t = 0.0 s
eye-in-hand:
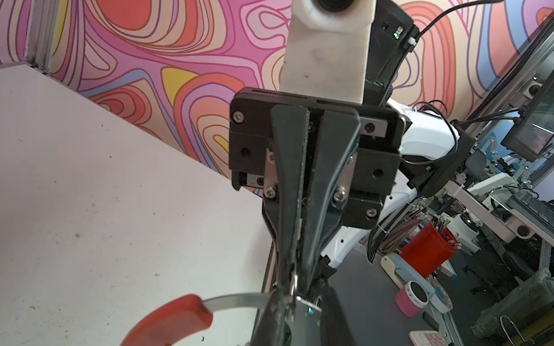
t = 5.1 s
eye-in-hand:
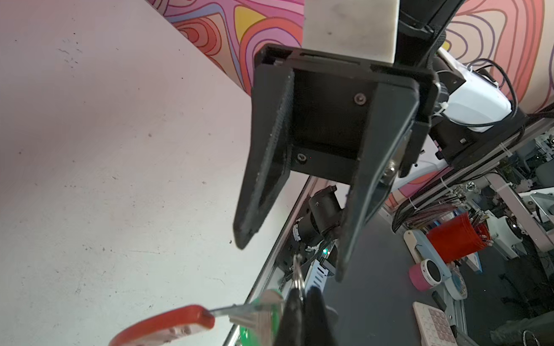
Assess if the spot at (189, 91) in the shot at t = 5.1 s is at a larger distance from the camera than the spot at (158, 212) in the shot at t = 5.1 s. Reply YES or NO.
YES
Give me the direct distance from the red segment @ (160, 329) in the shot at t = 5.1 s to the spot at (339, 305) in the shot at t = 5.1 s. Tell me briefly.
The distance is about 552 mm.
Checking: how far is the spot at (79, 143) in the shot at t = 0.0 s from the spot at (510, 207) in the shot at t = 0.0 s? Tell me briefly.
It comes to 865 mm.
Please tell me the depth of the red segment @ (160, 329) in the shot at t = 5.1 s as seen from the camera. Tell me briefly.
Its depth is about 121 mm.
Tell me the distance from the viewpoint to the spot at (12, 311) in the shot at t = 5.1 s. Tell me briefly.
That's 370 mm.
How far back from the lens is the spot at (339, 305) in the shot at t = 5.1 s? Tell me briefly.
About 604 mm.
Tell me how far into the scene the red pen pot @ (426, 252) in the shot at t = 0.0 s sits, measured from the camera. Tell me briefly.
847 mm.
